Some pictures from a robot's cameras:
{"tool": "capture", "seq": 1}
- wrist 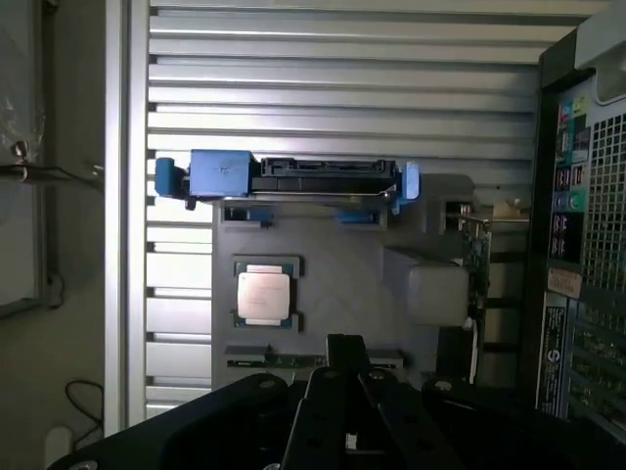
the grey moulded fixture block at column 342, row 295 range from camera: 325 millimeters
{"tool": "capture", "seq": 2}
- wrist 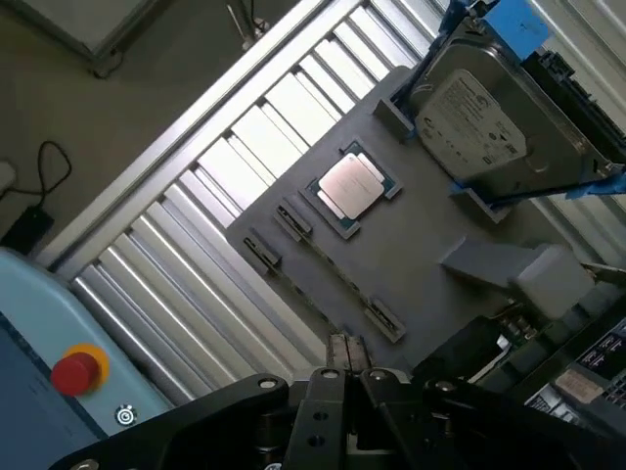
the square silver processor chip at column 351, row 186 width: 49 millimeters
